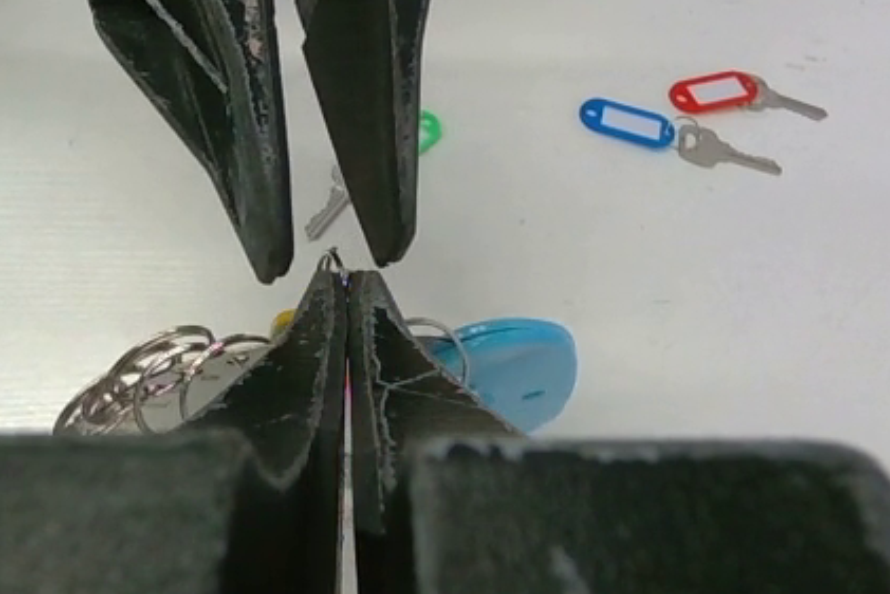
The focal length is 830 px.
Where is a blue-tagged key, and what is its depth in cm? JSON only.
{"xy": [607, 117], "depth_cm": 41.8}
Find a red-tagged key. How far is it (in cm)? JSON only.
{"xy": [730, 89], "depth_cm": 43.6}
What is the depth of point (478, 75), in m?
0.43
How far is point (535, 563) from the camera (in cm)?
3.2
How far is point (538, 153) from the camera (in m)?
0.41
